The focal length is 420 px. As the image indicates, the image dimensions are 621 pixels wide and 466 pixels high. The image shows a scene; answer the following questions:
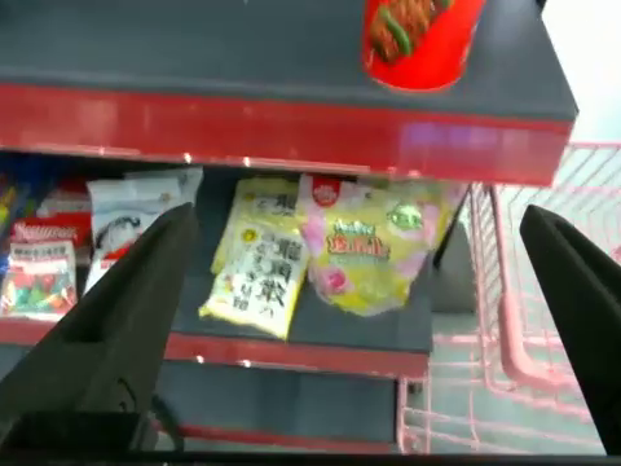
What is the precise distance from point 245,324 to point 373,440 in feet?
1.581

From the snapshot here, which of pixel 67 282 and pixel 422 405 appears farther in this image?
pixel 422 405

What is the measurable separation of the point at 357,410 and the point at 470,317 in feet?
1.401

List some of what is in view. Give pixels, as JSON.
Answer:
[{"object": "pink cart", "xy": [612, 181]}]

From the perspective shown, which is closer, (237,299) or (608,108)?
(237,299)

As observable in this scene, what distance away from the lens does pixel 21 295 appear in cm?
63.5

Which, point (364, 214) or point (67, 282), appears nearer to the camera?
point (364, 214)

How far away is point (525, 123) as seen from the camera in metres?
0.244

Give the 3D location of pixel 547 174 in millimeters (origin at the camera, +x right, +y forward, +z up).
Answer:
(147, 258, 36)

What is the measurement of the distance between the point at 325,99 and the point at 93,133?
148 millimetres

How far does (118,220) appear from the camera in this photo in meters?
0.662

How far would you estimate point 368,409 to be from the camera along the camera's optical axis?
0.924m

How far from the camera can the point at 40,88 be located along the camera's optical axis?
26.4 centimetres

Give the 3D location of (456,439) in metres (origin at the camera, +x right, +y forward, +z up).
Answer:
(0.330, 0.952, -0.470)

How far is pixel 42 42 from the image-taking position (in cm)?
29.0

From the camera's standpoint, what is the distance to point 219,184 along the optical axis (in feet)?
2.511

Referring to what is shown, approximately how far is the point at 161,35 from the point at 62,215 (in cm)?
50.0

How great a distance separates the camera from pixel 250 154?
0.877 feet
